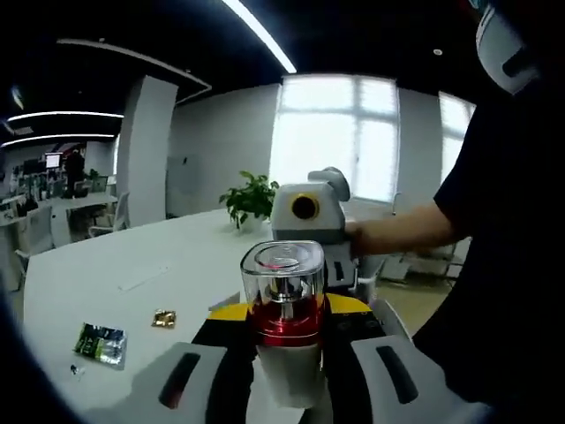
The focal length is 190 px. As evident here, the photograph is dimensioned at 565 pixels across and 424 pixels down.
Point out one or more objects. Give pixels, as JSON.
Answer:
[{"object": "forearm", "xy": [397, 235]}]

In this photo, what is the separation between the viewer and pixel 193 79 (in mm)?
2320

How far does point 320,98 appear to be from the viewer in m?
2.297

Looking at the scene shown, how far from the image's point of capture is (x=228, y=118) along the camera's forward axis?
283.7 cm

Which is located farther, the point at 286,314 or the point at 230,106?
the point at 230,106

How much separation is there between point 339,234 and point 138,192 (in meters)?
3.105

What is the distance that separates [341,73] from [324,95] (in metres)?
0.455

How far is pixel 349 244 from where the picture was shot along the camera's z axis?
0.605ft

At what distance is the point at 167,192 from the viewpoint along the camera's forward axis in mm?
3501

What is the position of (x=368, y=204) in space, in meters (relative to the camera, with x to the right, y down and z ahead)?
(1.062, -0.094, 2.264)

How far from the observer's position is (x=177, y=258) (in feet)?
2.197

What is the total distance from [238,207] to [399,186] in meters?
2.015

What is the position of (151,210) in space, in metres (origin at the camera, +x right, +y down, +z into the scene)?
(-2.203, -0.018, 2.484)

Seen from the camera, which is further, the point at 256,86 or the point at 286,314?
the point at 256,86

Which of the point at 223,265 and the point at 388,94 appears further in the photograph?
the point at 388,94

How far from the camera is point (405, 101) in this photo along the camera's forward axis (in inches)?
72.21

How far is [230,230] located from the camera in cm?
113.1

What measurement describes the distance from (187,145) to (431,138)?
415.5 cm
